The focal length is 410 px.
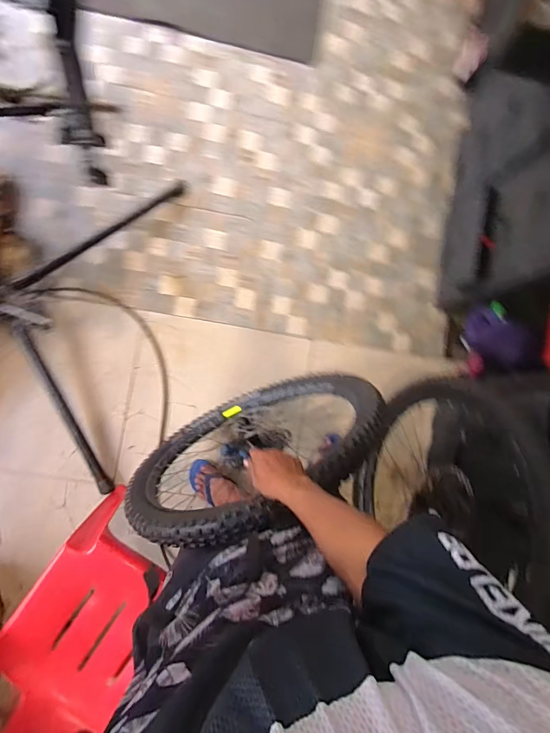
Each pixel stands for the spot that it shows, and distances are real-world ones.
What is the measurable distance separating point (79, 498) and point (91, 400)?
313 mm

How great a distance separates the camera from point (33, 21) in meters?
1.278

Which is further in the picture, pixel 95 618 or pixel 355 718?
pixel 95 618

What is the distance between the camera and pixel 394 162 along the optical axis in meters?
1.544

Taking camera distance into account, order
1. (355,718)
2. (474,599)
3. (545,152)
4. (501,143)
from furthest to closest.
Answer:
(501,143) > (545,152) > (474,599) > (355,718)

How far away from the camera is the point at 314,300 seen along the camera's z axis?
146.0cm

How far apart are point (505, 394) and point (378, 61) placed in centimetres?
136.7

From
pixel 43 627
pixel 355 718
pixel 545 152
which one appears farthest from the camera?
pixel 545 152

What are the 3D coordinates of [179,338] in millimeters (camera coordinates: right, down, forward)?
(-330, -99, 1417)

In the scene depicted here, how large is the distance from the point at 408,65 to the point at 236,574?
1.846 meters

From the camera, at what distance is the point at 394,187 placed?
1537mm

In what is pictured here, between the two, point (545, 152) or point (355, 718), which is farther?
point (545, 152)

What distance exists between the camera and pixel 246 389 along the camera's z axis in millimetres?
1424

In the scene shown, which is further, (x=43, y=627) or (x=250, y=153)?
(x=250, y=153)

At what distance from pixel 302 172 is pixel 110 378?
100.2 cm

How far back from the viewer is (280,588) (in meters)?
0.476

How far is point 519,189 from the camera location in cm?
120.2

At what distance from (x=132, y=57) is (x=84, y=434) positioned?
4.498 ft

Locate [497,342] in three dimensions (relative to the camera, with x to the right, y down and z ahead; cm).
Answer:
(69.3, -7.5, 127.1)

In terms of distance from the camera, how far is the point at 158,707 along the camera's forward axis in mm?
315

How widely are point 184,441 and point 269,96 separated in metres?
1.310

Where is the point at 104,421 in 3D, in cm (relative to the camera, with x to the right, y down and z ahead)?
(-56.6, 18.4, 135.1)

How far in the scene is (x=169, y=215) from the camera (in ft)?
4.635
